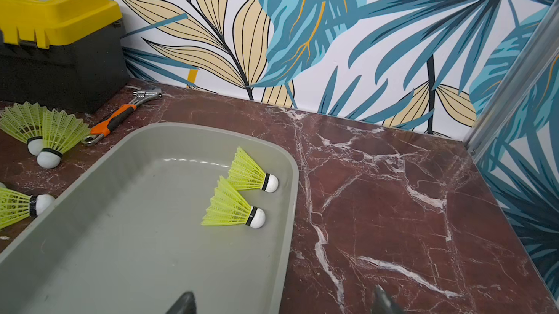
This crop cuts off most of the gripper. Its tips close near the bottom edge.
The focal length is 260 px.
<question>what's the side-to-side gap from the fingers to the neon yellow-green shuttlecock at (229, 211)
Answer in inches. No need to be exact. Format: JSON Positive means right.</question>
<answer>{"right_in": -3}</answer>
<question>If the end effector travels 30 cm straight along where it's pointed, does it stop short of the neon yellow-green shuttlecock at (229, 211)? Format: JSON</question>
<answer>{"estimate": false}</answer>
